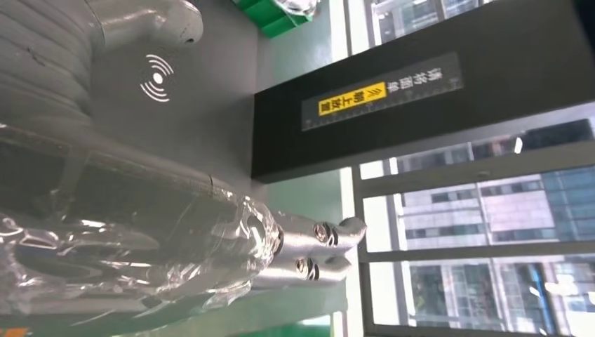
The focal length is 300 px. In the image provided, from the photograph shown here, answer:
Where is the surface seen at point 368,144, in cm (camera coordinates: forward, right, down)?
(37.1, 8.8, -3.4)

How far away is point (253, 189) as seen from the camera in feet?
1.512

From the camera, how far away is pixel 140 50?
33.5 cm

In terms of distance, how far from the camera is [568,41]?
294mm

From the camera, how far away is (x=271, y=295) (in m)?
0.502

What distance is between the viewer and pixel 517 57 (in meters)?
0.312

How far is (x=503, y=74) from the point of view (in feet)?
1.034

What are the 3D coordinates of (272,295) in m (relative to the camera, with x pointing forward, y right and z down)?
(0.504, -0.041, 0.206)

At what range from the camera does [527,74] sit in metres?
0.304

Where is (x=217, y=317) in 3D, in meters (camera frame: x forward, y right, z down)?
(0.398, -0.106, 0.192)

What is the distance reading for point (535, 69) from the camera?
0.301 metres

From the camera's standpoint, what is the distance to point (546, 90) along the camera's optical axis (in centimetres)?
29.1
